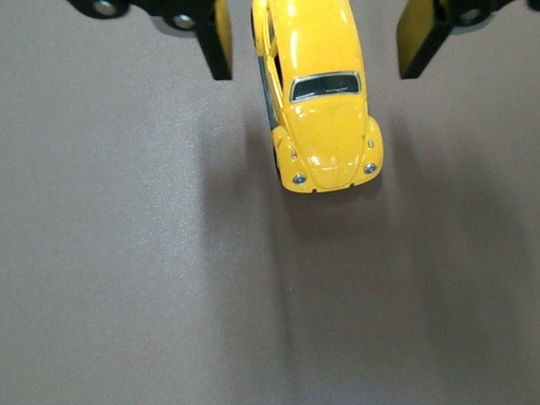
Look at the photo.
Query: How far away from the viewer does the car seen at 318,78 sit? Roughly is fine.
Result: About 153 mm.
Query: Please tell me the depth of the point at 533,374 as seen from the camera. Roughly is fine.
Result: 167 mm.
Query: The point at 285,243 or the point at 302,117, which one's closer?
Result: The point at 302,117 is nearer the lens.
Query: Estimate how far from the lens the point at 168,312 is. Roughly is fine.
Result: Maybe 177 mm.
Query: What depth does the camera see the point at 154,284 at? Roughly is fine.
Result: Estimated at 179 mm.
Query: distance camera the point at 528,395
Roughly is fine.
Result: Looks like 165 mm.
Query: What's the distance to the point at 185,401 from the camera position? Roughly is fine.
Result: The point at 185,401 sits about 167 mm away.
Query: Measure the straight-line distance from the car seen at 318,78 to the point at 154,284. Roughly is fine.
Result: They're about 110 mm apart.
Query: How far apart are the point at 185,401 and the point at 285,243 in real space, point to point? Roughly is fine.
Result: It's about 77 mm.
